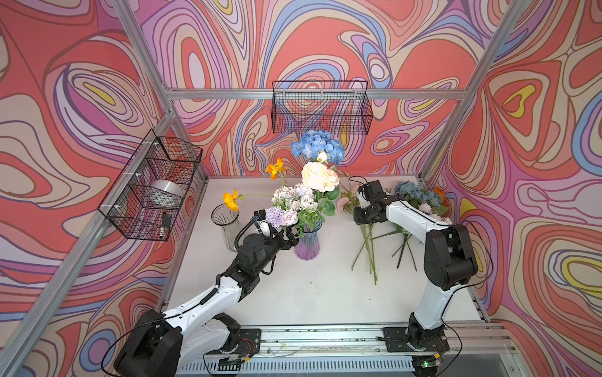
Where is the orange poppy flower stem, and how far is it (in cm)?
(275, 169), 69.6 cm
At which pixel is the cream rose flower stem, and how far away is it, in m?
(319, 178), 0.638 m
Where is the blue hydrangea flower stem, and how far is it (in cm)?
(312, 143), 68.8 cm
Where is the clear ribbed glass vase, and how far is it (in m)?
(228, 217), 0.846 m
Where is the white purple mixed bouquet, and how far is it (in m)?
(295, 205), 0.703 m
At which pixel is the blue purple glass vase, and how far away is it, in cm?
(307, 247), 88.2 cm
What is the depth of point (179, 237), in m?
1.037
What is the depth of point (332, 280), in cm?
88.1
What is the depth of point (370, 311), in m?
0.820
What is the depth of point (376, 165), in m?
1.239
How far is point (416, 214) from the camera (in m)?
0.608
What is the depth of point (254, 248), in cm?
59.5
